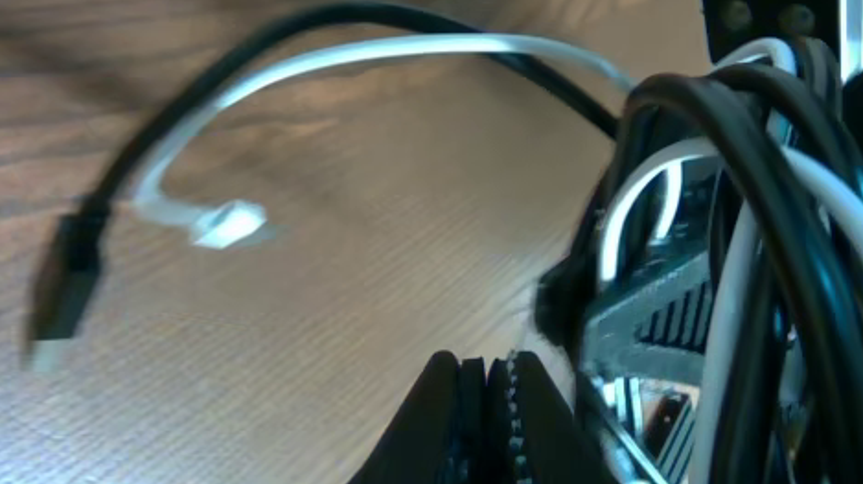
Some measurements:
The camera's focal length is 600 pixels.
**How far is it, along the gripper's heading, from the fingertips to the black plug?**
4.1 inches forward.

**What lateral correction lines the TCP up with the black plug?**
Around 6.0 inches left.

